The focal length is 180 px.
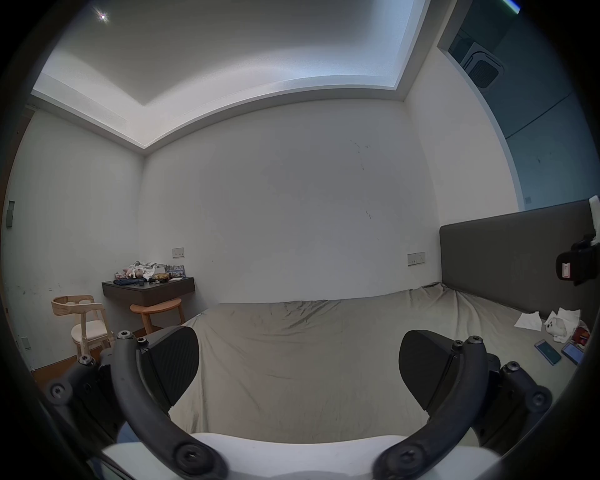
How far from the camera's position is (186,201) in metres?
1.518

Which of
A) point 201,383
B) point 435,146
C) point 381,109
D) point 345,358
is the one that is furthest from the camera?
point 381,109

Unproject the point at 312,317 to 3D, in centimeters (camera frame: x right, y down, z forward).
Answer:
(7.2, 47.5, 103.2)

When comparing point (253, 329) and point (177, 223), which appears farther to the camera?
point (177, 223)

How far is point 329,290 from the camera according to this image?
1351 mm

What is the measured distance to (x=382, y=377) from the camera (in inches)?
16.81

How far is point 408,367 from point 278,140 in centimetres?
169.0

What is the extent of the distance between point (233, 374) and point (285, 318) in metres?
0.570

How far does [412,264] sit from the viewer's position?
1.274 metres

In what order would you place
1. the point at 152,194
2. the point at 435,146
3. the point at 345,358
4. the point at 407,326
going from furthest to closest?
the point at 152,194, the point at 435,146, the point at 407,326, the point at 345,358

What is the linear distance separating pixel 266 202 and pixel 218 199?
46.5 centimetres

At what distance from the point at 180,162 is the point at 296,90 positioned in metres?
1.420

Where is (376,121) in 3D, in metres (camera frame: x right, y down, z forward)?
(0.717, -1.122, 1.332)

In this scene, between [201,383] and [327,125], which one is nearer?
[201,383]

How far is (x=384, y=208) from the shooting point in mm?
1315

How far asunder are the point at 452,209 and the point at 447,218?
0.101m

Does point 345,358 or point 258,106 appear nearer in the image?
point 345,358

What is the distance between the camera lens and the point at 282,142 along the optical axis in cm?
142.2

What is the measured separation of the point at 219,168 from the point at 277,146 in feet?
1.922

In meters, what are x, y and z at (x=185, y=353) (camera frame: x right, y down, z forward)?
(-0.060, 0.058, 0.068)

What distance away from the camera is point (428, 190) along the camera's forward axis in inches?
49.86

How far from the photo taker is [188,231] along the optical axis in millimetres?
1505

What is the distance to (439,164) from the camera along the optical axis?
3.592ft
